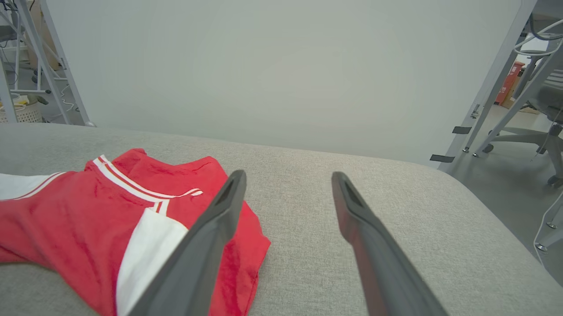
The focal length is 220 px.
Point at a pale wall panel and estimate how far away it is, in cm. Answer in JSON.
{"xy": [282, 74], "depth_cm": 57.2}
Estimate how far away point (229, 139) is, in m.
0.70
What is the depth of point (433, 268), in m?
0.23
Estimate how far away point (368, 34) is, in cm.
49.7
